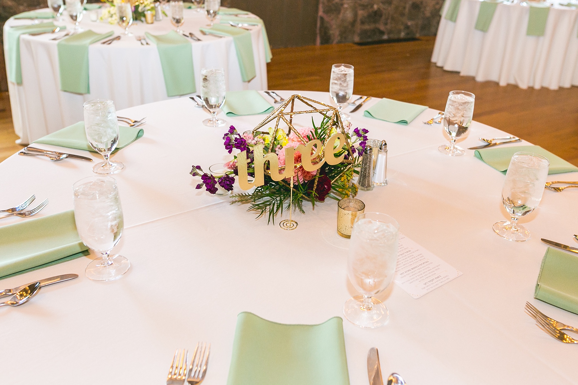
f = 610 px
Is the salt shaker @ (381, 165) nearer the camera than the stemmed water glass @ (371, 267) is? Answer yes or no.
Answer: No.
Find the distance between the folded cloth napkin @ (82, 142) and the camera.
Answer: 52.6 inches.
Which one is more distant from the lens: the spot at (132, 172) or the spot at (294, 234)?
Answer: The spot at (132, 172).
Where along the depth axis is the gold mercury glass votive, counting from the camera?
Answer: 41.5 inches.
